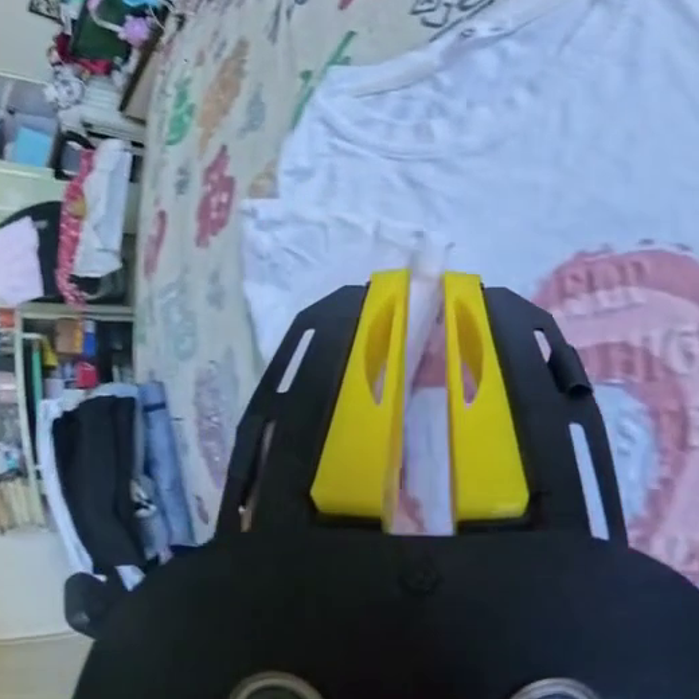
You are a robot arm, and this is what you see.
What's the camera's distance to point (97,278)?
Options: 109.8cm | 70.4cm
109.8cm
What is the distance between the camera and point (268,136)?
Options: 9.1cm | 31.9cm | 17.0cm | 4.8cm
31.9cm
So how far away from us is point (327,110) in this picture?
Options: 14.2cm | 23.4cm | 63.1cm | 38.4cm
23.4cm
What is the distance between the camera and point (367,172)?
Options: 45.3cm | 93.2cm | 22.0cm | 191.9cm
22.0cm
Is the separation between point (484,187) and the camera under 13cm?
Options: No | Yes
No
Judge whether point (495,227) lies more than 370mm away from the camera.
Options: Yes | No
No
